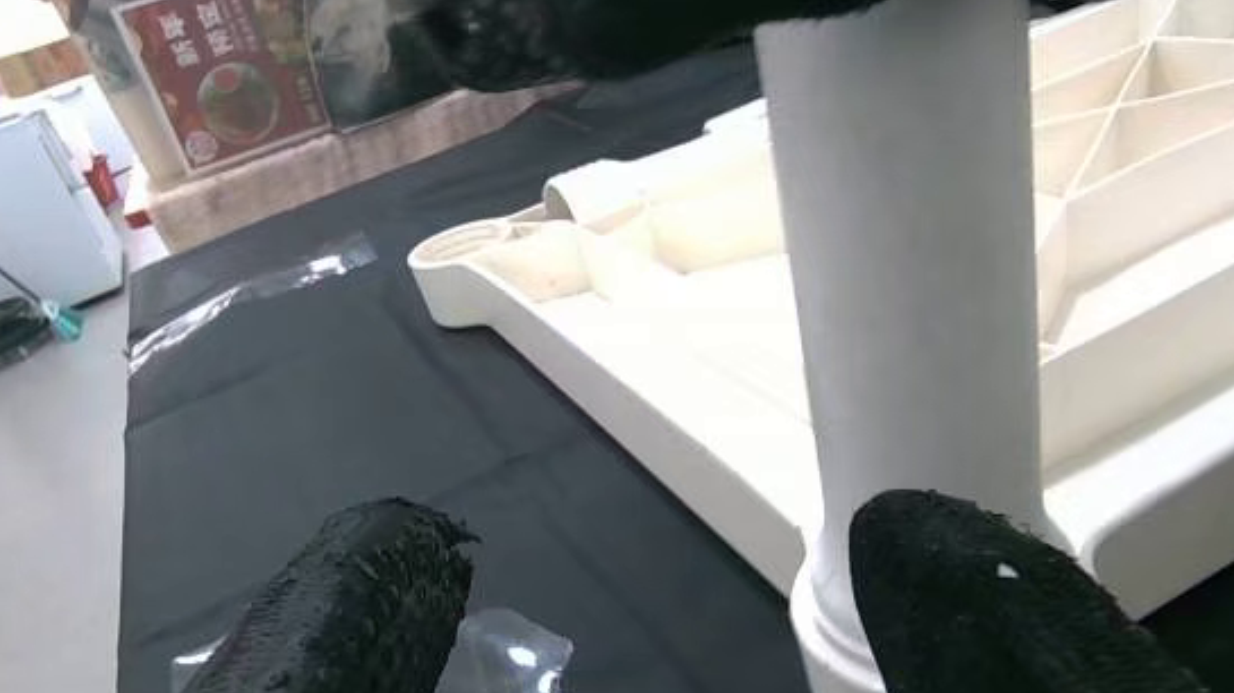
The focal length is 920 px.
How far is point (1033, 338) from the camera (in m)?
0.141
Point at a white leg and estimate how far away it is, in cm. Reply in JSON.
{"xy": [902, 100], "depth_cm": 11.8}
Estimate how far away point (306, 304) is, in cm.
55.9
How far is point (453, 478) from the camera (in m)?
0.346
